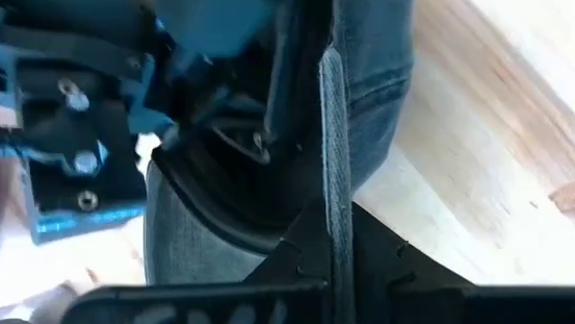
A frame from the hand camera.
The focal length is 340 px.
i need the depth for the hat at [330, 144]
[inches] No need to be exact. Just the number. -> 3
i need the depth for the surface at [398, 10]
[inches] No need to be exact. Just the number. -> 4
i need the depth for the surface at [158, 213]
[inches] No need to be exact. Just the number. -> 7
